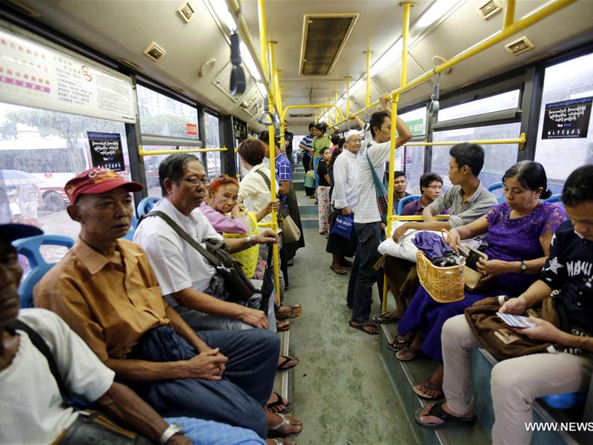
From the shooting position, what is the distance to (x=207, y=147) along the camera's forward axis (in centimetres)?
565

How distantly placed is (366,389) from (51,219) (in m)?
2.65

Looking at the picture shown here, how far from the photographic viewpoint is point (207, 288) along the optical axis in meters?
1.99

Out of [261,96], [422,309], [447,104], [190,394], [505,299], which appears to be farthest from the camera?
[261,96]

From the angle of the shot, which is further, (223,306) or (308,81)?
(308,81)

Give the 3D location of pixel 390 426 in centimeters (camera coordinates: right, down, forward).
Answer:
(65, 141, 210)

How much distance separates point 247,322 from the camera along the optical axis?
1.89 metres

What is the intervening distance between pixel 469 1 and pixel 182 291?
3.16 metres

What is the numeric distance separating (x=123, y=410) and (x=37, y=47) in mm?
1992

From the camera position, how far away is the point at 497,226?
7.10 ft

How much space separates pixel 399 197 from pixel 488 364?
2.73 metres

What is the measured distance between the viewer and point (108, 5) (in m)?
1.90

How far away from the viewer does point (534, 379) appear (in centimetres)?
136

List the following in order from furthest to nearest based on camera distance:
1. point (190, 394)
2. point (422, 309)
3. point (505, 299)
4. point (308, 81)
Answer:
1. point (308, 81)
2. point (422, 309)
3. point (505, 299)
4. point (190, 394)

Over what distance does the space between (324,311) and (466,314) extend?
198 cm

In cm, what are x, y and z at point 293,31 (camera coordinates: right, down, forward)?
(-3, -211, 339)

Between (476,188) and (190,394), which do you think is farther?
(476,188)

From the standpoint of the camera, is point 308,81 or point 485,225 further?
point 308,81

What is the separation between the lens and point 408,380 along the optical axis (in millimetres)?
2218

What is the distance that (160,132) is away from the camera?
3.75 metres

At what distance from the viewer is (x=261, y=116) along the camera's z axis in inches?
105

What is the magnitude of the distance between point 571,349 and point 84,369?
209cm

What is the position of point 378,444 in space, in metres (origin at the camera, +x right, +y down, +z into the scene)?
(0.54, 1.45, 1.98)
